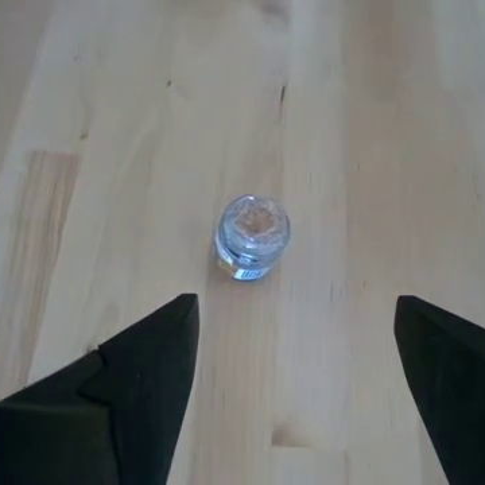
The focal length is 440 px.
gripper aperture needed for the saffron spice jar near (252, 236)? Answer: 4 cm
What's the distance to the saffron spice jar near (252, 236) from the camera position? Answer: 24 cm.
